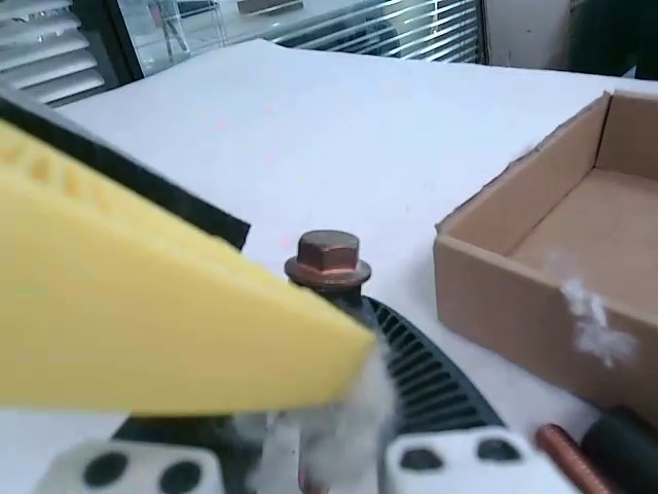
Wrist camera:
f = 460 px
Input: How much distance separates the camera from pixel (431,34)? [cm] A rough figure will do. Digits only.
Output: 84
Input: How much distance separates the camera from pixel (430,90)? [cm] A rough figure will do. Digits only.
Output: 41
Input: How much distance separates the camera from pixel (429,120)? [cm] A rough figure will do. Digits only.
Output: 35
